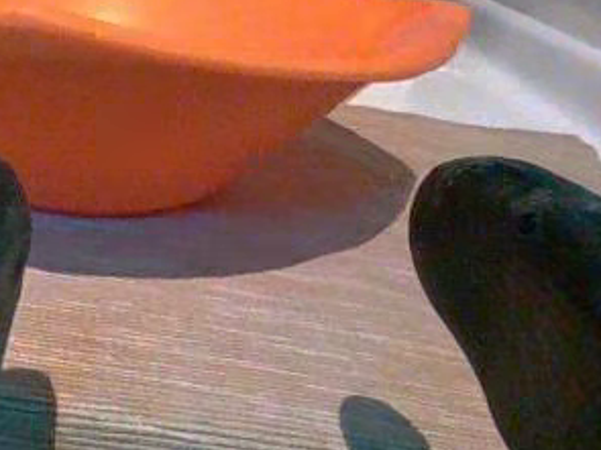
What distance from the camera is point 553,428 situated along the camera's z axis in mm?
84

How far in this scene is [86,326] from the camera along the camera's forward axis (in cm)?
15.4

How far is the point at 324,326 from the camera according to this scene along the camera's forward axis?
0.18 m

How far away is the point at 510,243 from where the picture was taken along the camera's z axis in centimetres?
8.7

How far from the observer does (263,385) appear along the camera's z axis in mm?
152

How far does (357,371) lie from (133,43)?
77 mm

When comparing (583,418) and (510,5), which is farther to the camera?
(510,5)

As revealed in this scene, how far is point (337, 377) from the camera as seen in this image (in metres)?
0.16

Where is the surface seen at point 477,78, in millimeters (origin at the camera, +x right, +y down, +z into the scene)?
(95, -81, 464)

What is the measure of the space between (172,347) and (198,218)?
2.25 inches

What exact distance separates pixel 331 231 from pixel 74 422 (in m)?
0.10

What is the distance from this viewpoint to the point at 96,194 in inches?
7.14

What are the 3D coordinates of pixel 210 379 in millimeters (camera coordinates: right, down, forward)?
(-16, 27, 150)

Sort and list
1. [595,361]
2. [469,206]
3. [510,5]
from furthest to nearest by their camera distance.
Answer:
[510,5] → [469,206] → [595,361]

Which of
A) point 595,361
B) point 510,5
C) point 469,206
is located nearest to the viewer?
point 595,361

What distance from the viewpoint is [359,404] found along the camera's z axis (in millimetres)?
155

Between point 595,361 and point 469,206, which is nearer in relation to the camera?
point 595,361

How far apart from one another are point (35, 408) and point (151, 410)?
0.02m

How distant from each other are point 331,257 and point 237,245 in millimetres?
24

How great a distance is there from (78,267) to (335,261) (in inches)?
2.51

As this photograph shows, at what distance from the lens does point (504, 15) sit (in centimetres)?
49.8

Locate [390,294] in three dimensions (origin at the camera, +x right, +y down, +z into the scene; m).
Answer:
(0.020, 0.015, 0.196)
